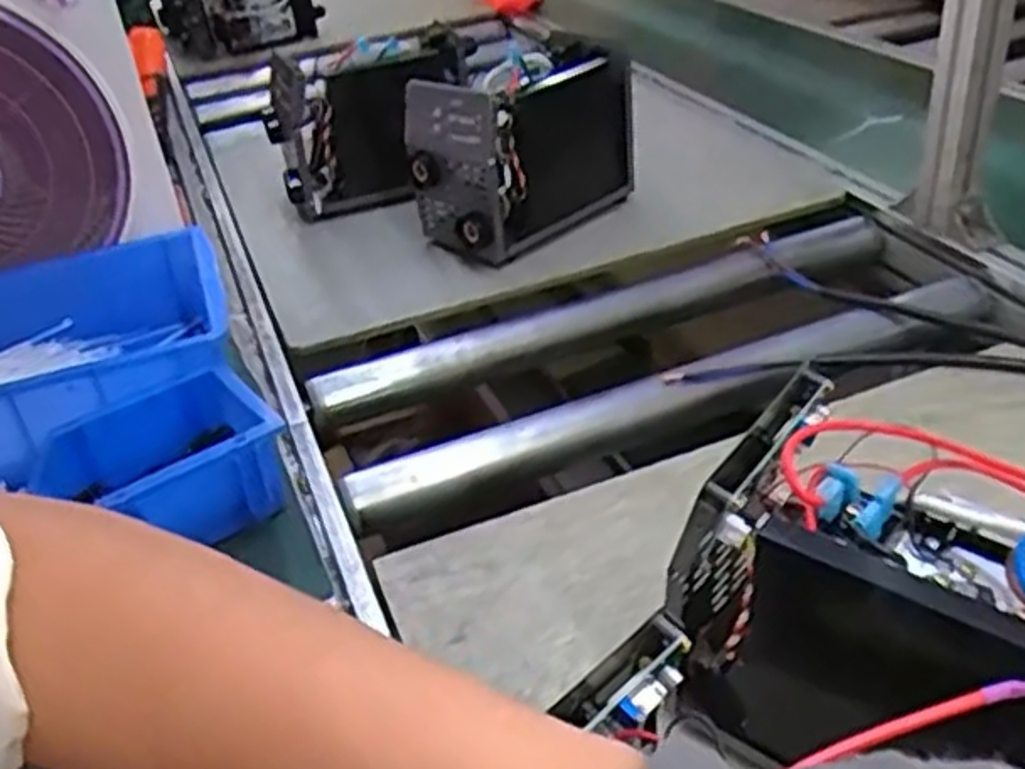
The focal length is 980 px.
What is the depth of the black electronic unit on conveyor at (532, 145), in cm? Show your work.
Edge pixels: (406, 151), (633, 151)
Actual size ≈ 23.1 cm
Size in the image = 633 - 406 = 227 px
Depth = focal length * actual size / size in the image = 980 * 23.1 / 227 = 99.7 cm
